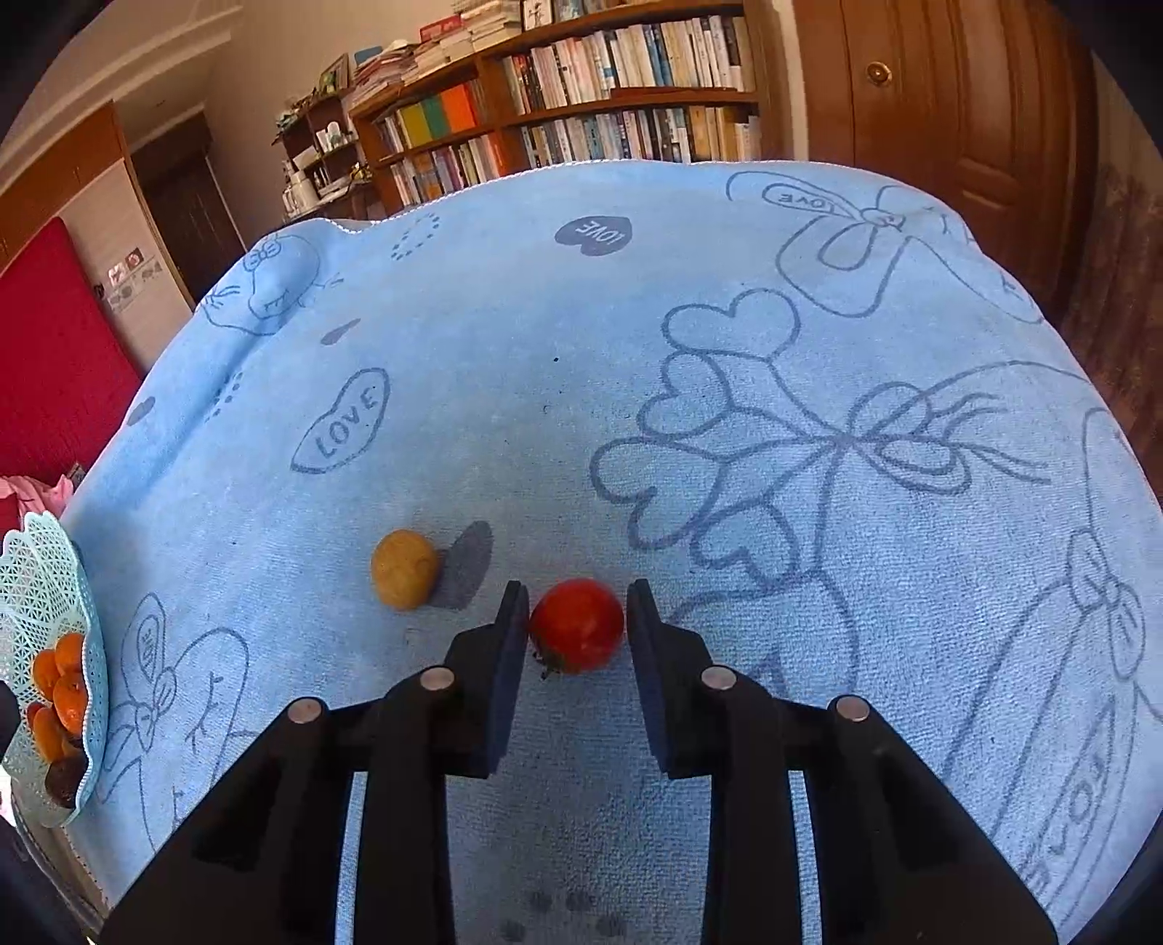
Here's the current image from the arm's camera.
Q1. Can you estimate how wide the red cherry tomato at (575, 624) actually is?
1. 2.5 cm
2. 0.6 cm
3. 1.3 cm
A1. 1

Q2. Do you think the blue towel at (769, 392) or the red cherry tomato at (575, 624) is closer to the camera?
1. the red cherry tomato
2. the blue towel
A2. 1

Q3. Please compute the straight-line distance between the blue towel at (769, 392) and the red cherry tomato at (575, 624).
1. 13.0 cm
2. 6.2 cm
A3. 1

